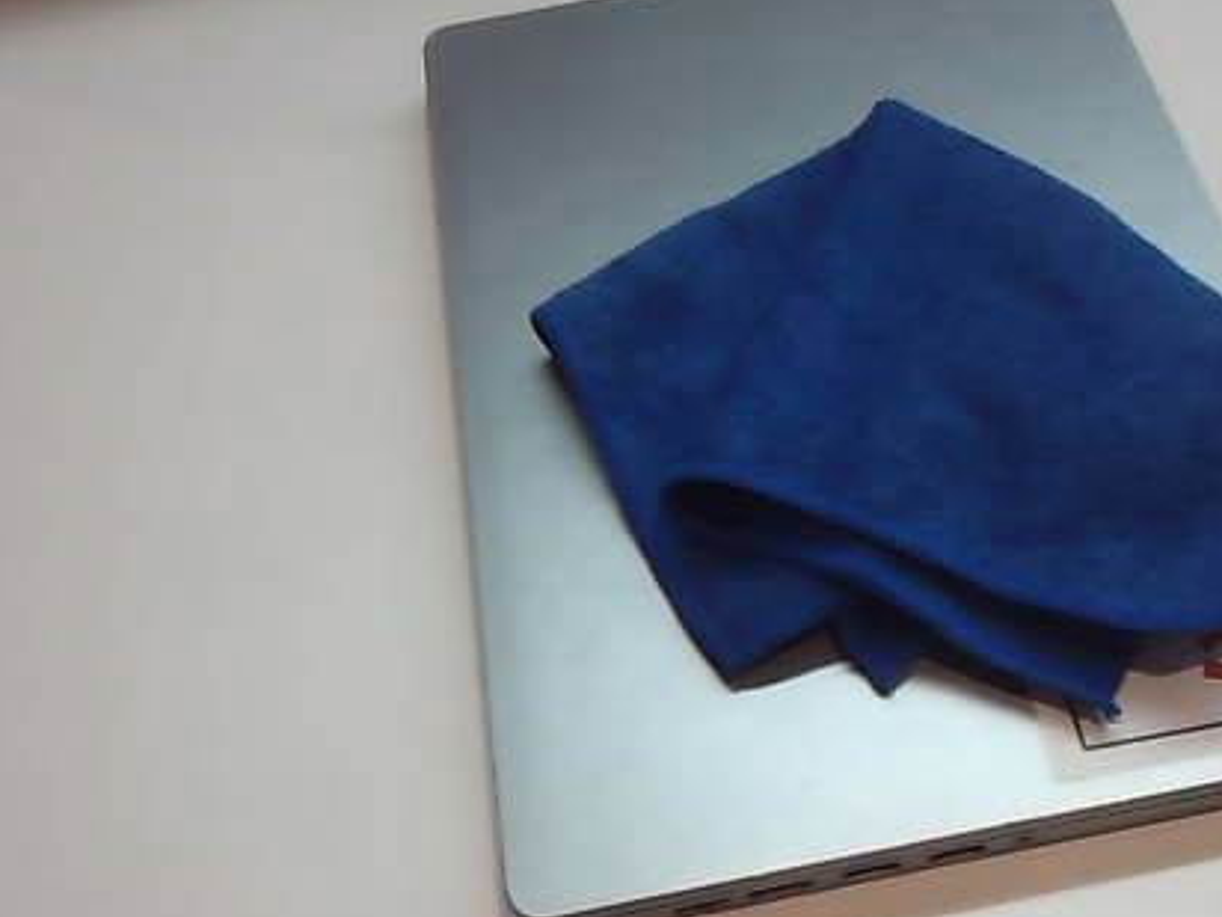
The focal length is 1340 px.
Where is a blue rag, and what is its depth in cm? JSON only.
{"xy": [962, 387], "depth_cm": 33.4}
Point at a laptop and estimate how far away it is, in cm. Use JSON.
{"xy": [609, 687], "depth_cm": 33.5}
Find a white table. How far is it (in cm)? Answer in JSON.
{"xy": [105, 835], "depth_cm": 34.9}
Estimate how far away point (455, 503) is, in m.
0.392
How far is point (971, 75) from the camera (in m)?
0.434
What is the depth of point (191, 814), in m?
0.350
